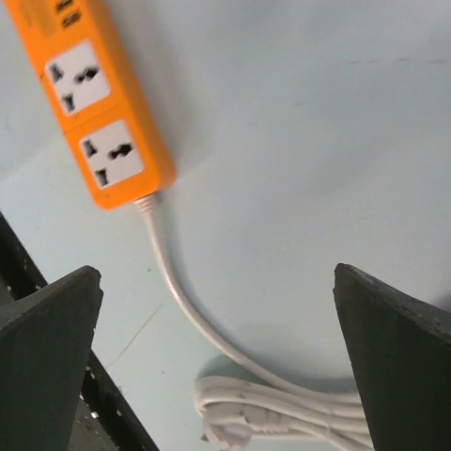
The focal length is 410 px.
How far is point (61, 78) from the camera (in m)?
0.245
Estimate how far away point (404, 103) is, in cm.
24.0
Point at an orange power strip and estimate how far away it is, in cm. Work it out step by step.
Location: (66, 28)
Edge pixels: (53, 107), (133, 72)
Apparent span = sqrt((133 - 53)**2 + (107 - 72)**2) = 87 px
True span ~ 5.4 cm
Depth = focal length * true span / apparent span = 410 * 5.4 / 87 = 25.4 cm
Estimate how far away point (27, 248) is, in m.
0.312
